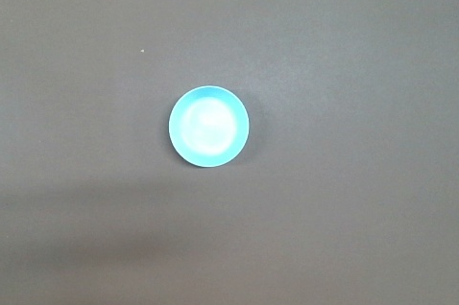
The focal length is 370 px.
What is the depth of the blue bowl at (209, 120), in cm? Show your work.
True size ≈ 12.4 cm
Opposite edges: (208, 85), (208, 166)
Apparent size = 166 - 85 = 81 px
Distance from the camera = focal length * true size / apparent size = 370 * 12.4 / 81 = 56.6 cm
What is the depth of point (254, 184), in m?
0.613
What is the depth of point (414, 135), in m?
0.587
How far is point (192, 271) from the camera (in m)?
0.645
